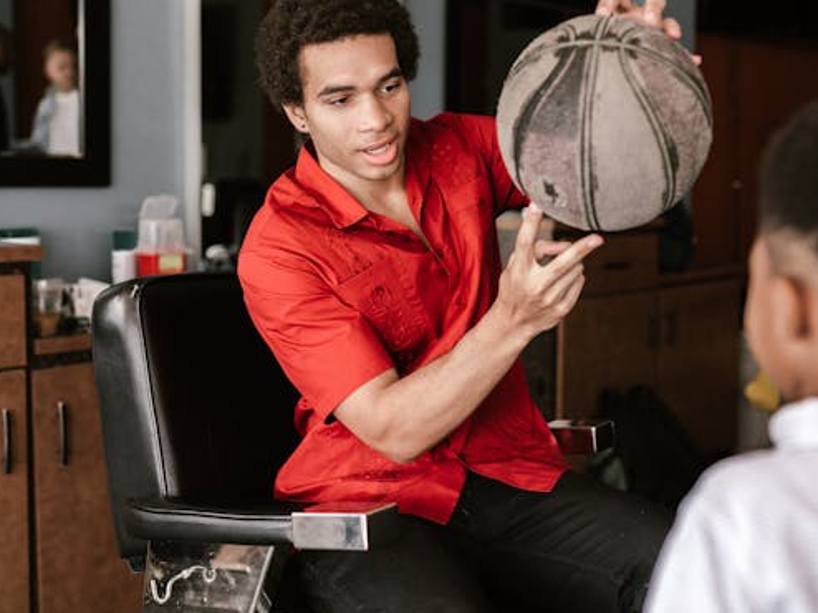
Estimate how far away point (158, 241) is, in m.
2.85
